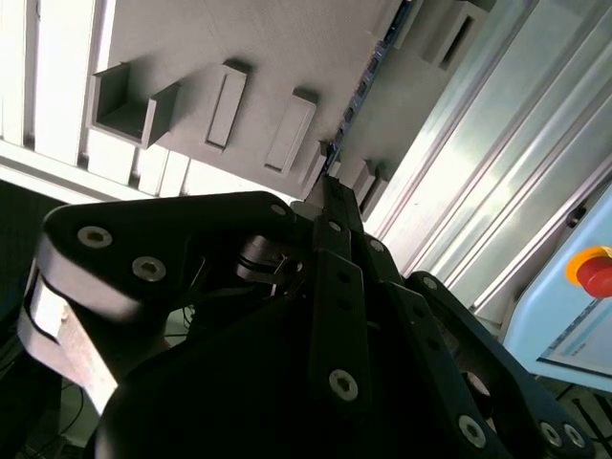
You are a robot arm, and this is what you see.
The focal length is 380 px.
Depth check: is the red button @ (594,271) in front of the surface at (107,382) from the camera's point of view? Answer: No.
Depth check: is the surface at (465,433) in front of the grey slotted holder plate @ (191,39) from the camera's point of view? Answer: Yes.
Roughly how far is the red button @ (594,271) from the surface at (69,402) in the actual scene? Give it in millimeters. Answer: About 2092mm.
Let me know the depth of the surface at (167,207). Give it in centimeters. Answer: About 9.3cm.
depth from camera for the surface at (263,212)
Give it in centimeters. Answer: About 10.8cm.
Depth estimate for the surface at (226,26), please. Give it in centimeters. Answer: About 22.8cm.
